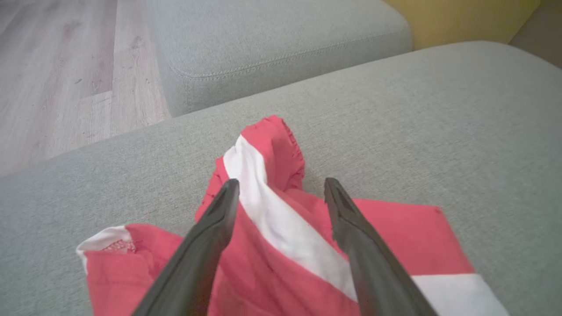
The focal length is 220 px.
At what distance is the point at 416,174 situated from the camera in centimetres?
18.6

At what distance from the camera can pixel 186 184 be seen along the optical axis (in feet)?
0.612

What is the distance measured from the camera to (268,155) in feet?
0.366

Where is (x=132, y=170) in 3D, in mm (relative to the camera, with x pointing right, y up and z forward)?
(-142, -3, 200)

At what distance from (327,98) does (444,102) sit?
0.137 meters

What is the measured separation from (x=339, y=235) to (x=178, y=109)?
1.311 feet

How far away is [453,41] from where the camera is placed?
47.4 cm

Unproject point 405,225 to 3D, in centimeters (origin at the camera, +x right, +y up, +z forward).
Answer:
(7.0, -3.3, 12.0)

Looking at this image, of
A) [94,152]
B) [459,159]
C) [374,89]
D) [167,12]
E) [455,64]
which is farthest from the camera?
[167,12]

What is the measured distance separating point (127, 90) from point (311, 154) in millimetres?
993

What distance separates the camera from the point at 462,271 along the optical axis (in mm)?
104

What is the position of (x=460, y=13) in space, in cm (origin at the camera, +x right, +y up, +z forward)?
(38.3, 33.0, 43.3)

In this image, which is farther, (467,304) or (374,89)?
(374,89)

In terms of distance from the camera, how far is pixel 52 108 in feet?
2.665

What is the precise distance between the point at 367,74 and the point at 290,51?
161 millimetres

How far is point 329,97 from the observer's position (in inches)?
10.25

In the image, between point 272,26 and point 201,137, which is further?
point 272,26

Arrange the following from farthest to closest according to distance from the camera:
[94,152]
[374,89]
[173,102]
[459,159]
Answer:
[173,102] → [374,89] → [94,152] → [459,159]

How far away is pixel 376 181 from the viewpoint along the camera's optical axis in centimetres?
18.2

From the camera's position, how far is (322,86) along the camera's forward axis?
0.920 ft

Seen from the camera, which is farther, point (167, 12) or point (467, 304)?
point (167, 12)

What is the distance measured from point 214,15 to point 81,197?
40.9 cm

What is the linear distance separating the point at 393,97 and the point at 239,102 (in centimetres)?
18.9
